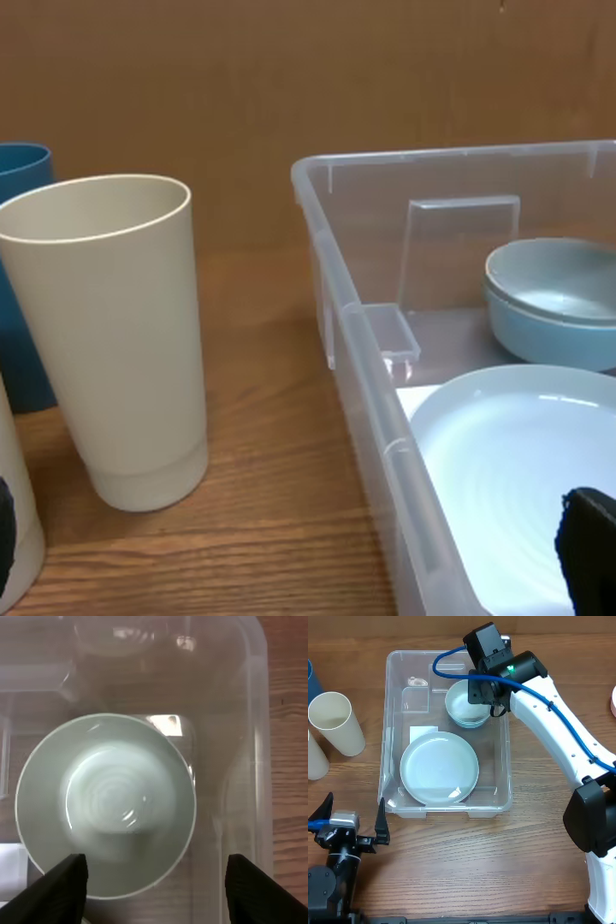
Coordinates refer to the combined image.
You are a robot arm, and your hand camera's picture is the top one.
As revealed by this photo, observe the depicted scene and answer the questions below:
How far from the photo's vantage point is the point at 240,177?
582 millimetres

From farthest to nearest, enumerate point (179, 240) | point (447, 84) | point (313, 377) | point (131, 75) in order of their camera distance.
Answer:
1. point (447, 84)
2. point (131, 75)
3. point (313, 377)
4. point (179, 240)

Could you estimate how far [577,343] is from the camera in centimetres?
37.1

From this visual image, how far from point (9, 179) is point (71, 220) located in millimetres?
49

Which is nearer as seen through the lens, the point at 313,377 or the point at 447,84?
the point at 313,377

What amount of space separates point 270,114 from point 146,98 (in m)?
0.122

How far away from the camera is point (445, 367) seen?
1.368ft

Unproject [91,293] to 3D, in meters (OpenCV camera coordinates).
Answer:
(-0.088, -0.006, 0.224)

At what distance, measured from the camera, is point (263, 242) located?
61.9 cm

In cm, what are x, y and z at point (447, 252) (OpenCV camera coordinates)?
(11.6, -4.6, 46.7)

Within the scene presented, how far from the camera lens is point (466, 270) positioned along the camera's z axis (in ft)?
1.564

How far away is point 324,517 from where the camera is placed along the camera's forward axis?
0.988 ft

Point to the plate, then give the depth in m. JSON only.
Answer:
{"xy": [598, 462], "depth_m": 0.308}

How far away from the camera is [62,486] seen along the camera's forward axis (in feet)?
1.055

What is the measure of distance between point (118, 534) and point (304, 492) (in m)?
0.103

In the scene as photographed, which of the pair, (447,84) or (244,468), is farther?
(447,84)

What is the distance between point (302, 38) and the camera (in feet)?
1.723

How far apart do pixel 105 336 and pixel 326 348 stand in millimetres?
208
